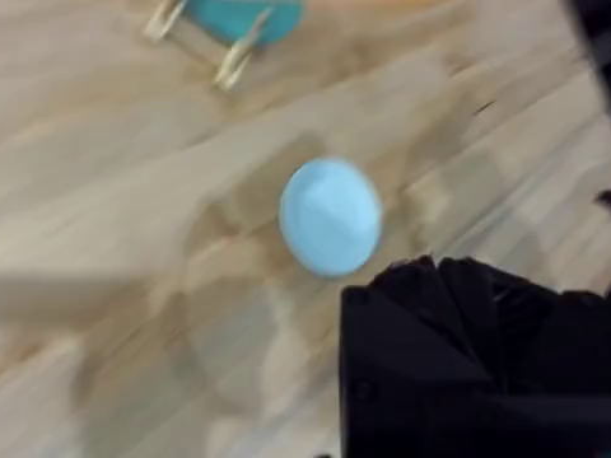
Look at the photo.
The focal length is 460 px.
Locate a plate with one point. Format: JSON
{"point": [330, 218]}
